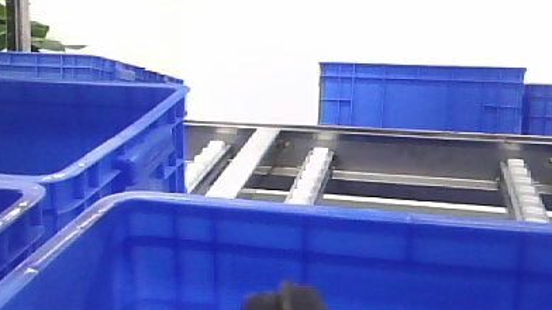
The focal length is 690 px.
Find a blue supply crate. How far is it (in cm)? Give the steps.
Location: (361, 95)
Edge pixels: (319, 92), (521, 100)
Span in pixels = sqrt((521 - 319)**2 + (100 - 92)**2) = 202 px
Actual span ~ 43.8 cm
Depth = focal length * actual span / span in pixels = 690 * 43.8 / 202 = 149.6 cm
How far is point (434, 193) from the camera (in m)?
1.106
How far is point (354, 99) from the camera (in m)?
1.544
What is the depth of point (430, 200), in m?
1.109
